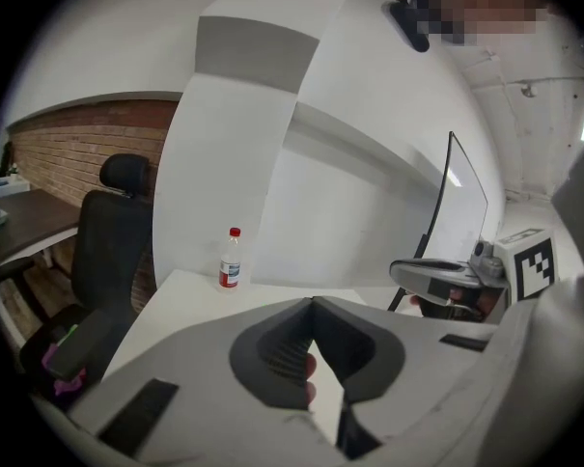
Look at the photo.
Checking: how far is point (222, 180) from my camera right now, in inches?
16.7in

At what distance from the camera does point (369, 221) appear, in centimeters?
75.9cm

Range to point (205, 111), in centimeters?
34.4cm

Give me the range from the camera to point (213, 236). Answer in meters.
0.470m

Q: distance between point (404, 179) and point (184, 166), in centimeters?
110.6cm

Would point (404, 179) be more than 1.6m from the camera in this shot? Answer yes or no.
no

